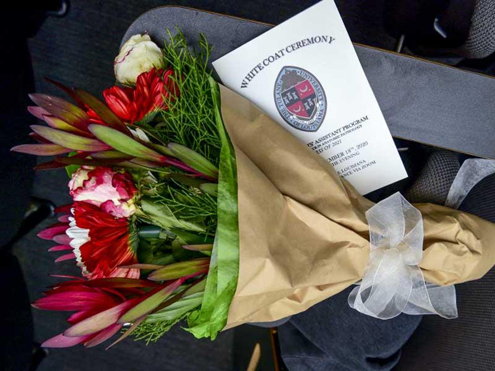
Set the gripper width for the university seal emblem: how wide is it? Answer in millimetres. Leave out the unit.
56
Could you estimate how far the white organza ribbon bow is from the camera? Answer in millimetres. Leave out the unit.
670
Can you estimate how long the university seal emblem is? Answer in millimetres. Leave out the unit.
80
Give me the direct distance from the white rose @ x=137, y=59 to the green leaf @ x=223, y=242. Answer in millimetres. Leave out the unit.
240
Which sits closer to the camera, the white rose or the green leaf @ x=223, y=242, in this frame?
green leaf
